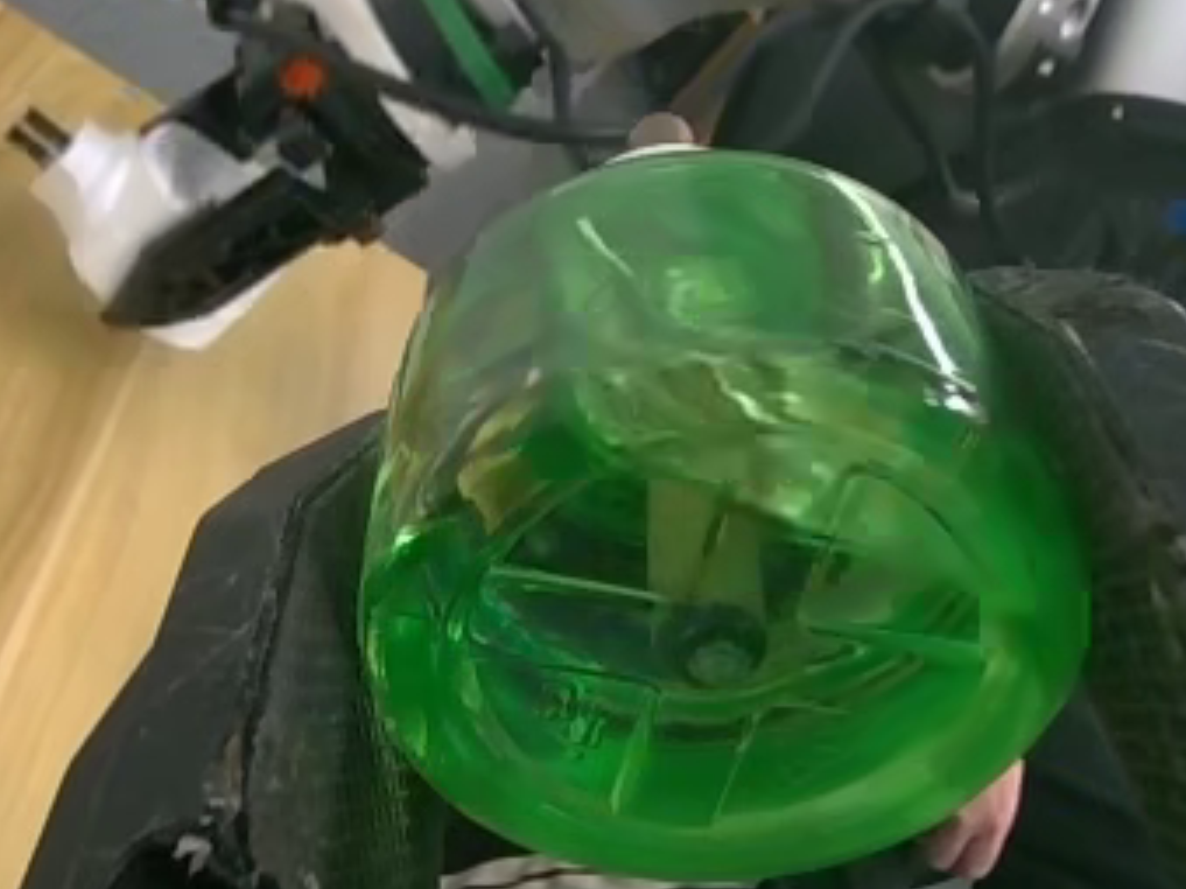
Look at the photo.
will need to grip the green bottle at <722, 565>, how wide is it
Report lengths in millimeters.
39
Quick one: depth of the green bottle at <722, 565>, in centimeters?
7.6
